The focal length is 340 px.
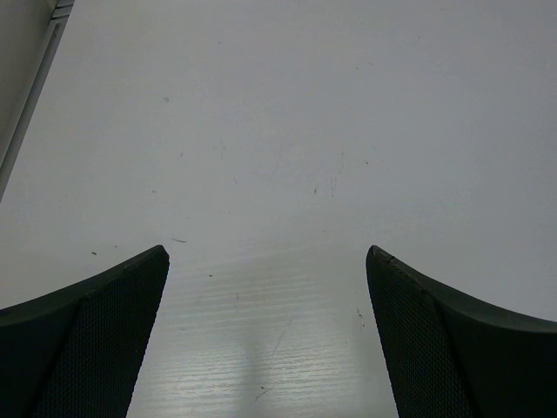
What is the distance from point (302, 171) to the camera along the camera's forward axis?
0.929 feet

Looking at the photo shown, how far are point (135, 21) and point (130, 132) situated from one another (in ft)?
0.674

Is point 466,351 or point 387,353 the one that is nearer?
point 466,351

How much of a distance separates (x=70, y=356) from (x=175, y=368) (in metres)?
0.156

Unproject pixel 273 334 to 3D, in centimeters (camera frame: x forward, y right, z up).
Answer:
(22.2, -0.3, -8.0)

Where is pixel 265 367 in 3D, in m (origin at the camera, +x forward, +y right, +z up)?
(0.213, -0.008, -0.097)

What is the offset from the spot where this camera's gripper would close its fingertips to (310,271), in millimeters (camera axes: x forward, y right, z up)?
(91, 28, -25)

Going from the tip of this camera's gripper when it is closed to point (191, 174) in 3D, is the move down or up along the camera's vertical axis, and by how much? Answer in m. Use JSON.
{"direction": "up", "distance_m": 0.049}

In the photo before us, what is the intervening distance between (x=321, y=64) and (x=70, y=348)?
339mm

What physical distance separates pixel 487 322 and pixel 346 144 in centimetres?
23.8

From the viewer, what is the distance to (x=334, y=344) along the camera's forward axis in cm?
21.5

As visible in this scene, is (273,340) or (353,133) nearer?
(273,340)

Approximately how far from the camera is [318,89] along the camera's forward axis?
12.98 inches

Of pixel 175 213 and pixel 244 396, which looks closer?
pixel 244 396

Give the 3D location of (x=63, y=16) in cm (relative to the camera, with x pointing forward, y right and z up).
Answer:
(51.6, -32.9, 29.8)

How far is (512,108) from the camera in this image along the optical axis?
28.9cm

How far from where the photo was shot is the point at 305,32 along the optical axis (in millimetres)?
378

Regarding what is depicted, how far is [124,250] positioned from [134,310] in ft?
0.559

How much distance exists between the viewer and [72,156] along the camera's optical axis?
0.328 meters

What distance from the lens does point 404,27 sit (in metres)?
0.361

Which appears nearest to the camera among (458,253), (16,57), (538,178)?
(458,253)

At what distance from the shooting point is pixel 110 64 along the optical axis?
1.308ft

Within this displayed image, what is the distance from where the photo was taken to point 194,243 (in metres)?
0.263

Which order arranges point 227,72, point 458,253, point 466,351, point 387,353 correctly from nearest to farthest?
1. point 466,351
2. point 387,353
3. point 458,253
4. point 227,72

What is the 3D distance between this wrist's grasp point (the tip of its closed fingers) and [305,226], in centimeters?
11.2

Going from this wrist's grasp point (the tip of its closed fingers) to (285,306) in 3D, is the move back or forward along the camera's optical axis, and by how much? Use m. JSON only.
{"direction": "forward", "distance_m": 0.081}

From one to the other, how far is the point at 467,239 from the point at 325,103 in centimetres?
17.1
